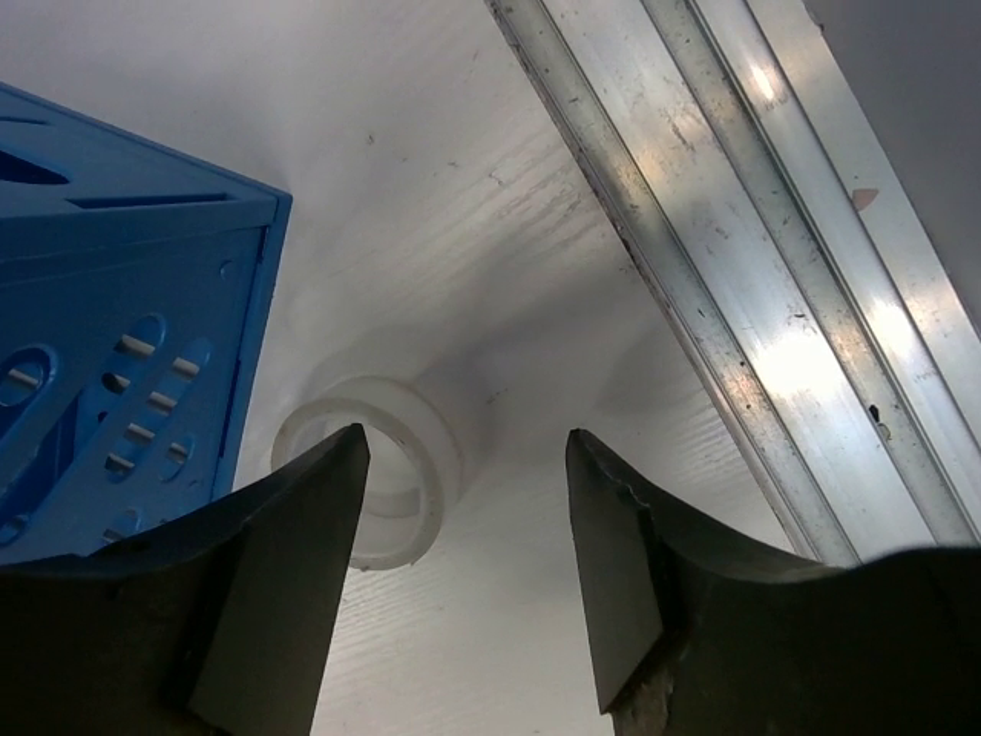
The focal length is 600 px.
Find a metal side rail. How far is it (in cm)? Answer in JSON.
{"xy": [716, 131], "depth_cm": 14.4}
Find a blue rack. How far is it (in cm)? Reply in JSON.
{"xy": [141, 249], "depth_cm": 11.6}
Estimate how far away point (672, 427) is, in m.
0.155
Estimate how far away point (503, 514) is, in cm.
17.4
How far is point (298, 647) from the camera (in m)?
0.100
